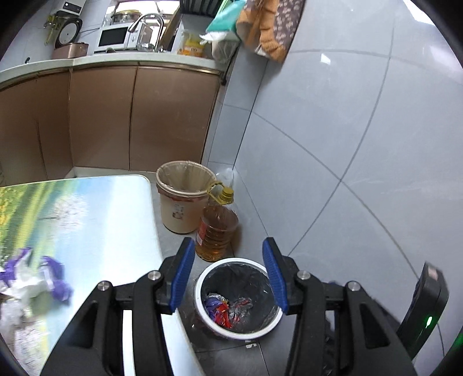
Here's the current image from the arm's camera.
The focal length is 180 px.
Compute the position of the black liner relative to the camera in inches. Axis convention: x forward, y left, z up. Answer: (20.5, -3.5, -12.9)
